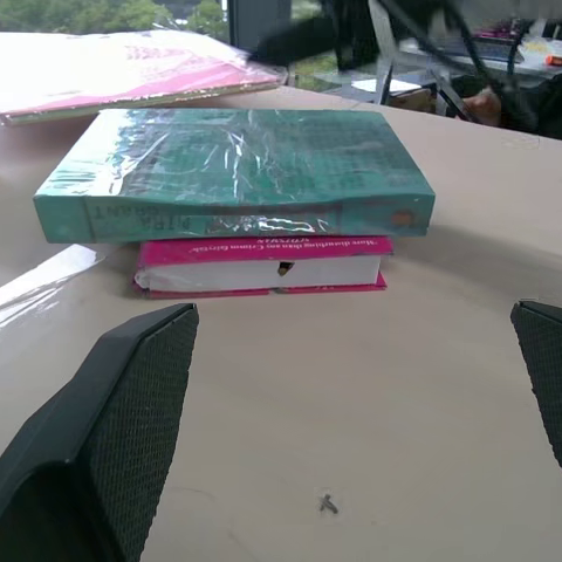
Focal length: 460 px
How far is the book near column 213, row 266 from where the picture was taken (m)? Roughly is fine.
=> I'd say 0.28 m.
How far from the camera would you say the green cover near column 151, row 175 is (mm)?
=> That's 289 mm.
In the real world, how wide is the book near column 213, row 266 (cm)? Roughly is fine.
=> Around 4 cm, I'd say.
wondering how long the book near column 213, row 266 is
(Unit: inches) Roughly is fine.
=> About 6 in.
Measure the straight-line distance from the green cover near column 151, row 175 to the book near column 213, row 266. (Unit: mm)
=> The distance is about 74 mm.
